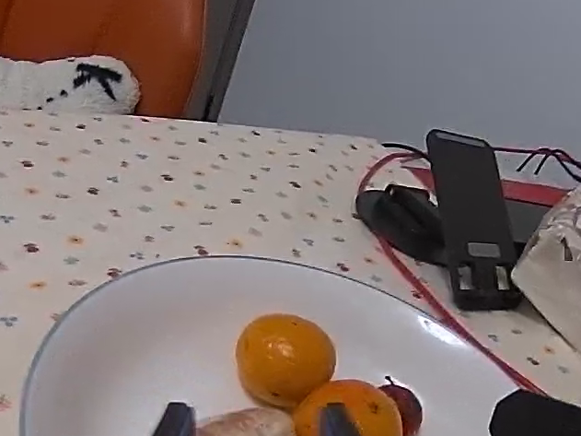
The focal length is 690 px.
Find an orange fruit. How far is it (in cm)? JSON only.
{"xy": [284, 354], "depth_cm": 26.0}
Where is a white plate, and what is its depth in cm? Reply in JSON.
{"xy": [152, 337], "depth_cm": 26.3}
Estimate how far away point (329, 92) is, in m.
1.48
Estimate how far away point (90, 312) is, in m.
0.24
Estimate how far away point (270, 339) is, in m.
0.26
